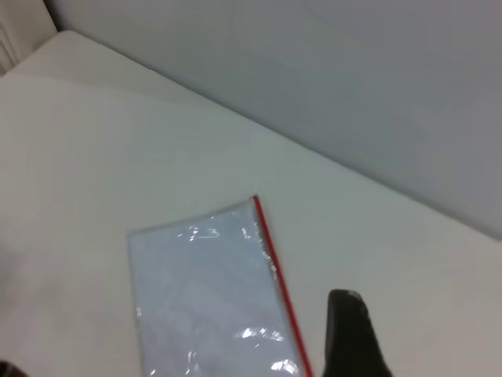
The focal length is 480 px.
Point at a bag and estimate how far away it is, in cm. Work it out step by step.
Position in the image: (208, 298)
Opposite edges: (138, 329), (286, 285)
Size in pixels = √((286 − 138)² + (329 − 285)²) = 154 px
True size ≈ 23.5 cm
Depth = focal length × true size / size in pixels = 480 × 23.5 / 154 = 73.2 cm
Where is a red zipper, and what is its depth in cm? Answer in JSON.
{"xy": [280, 277], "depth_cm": 76.2}
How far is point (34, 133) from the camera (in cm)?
93.5
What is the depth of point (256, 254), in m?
0.79
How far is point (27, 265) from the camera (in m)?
0.78
